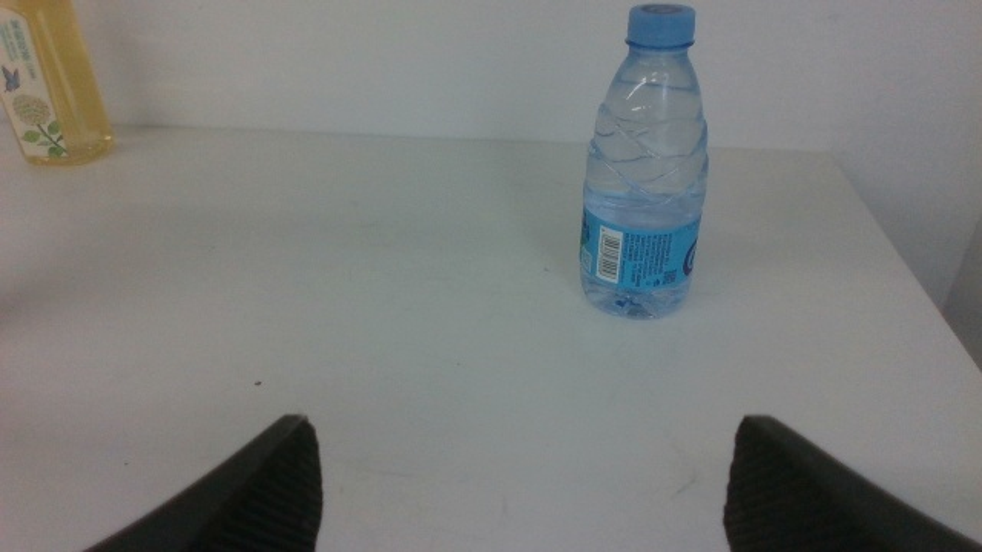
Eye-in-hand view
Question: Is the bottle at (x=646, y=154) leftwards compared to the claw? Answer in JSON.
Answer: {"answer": false}

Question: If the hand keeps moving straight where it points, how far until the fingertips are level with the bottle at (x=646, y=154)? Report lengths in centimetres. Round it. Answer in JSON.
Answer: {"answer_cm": 23}

